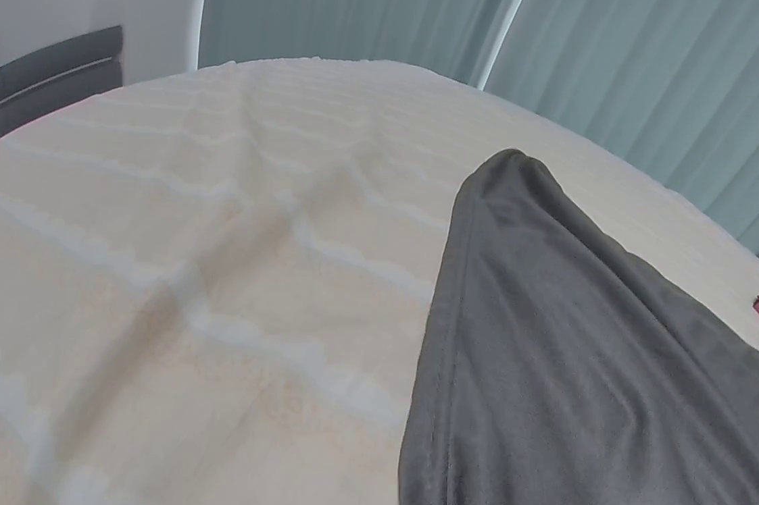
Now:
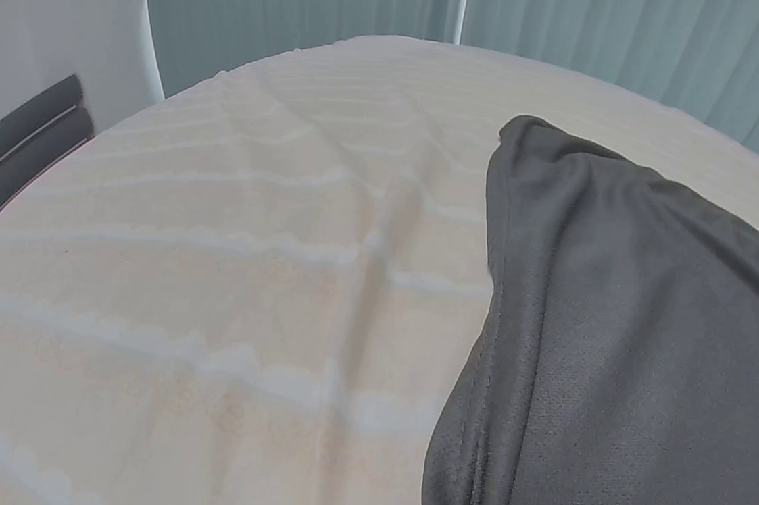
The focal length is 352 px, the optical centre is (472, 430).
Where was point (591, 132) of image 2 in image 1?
[564, 192]
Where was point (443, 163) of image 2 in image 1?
[351, 190]
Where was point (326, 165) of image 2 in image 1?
[226, 175]
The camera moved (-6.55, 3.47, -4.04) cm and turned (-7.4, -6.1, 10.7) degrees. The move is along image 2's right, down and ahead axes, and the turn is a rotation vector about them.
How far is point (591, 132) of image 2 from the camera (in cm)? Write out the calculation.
Same point in image 1: (564, 192)
Lens distortion: too large to triangulate
Estimated depth ≈ 35.5 cm
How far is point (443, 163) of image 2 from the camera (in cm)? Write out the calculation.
Same point in image 1: (351, 190)
Lens distortion: too large to triangulate
Estimated depth ≈ 22.0 cm
